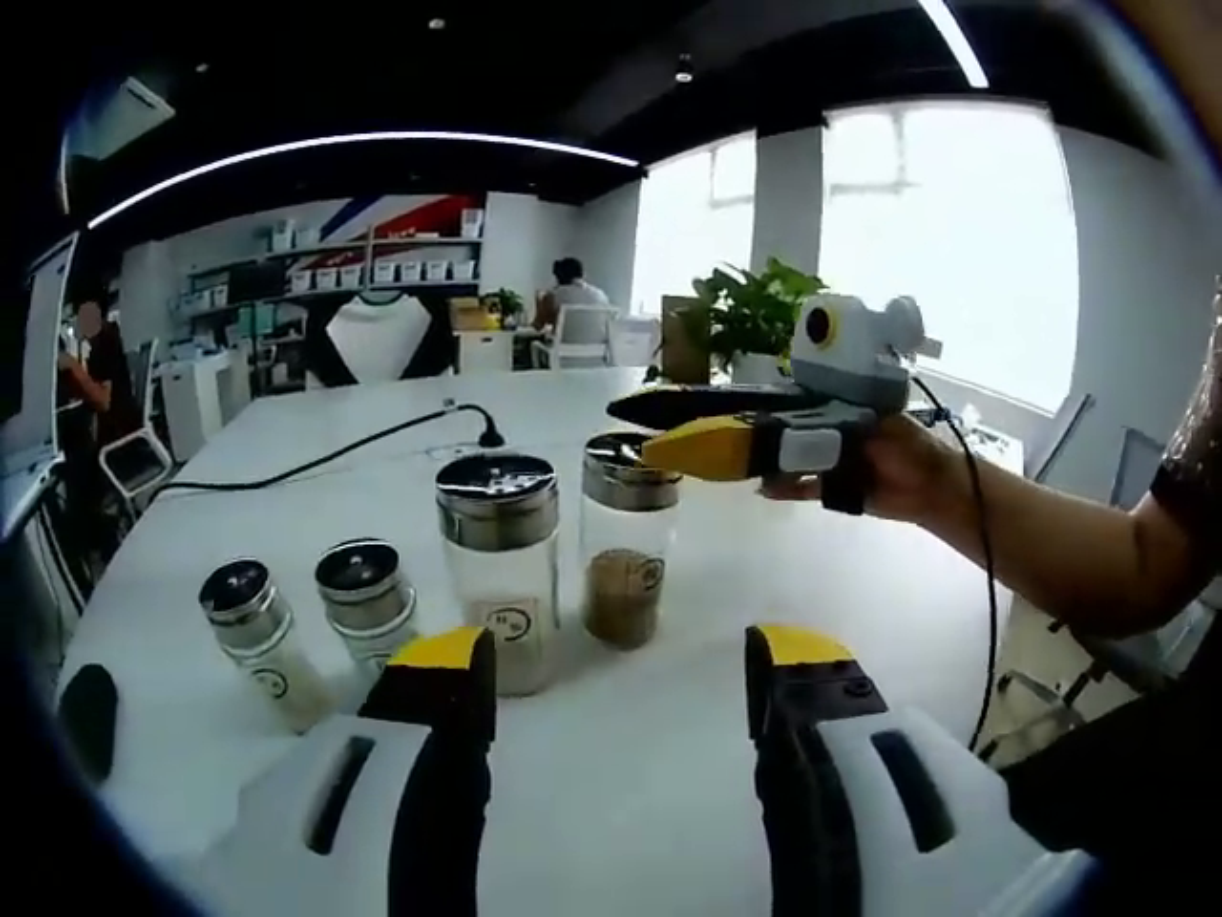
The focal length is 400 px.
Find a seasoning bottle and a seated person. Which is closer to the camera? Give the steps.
Seasoning bottle: at (627, 545), depth ≈ 20.5 cm
Seated person: at (566, 297), depth ≈ 270.0 cm
Comparison: 20.5 < 270.0
Answer: seasoning bottle
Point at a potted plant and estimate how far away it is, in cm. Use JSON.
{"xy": [749, 316], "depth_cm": 86.2}
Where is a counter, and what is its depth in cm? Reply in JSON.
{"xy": [631, 765], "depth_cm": 15.4}
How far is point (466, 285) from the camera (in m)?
4.501
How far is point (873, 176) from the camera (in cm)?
175.3
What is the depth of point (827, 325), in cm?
21.0
